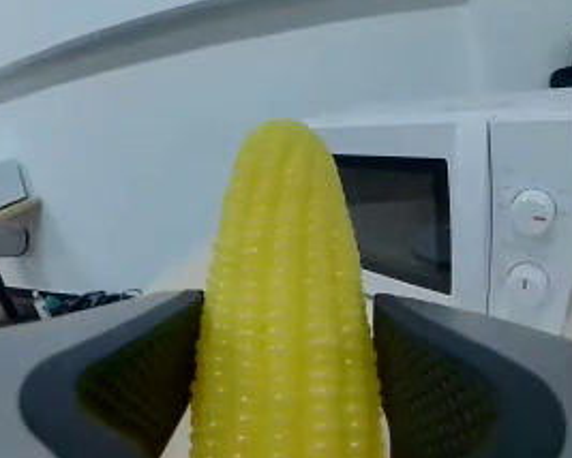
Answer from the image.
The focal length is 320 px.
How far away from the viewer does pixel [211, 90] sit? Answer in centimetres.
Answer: 129.4 centimetres
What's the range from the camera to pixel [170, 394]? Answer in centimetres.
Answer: 8.1 centimetres
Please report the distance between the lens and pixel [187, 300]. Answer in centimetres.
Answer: 8.8 centimetres
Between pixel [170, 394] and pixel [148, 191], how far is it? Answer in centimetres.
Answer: 160.9 centimetres
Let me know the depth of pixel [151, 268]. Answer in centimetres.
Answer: 172.8 centimetres
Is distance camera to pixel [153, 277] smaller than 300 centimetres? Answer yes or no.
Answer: yes
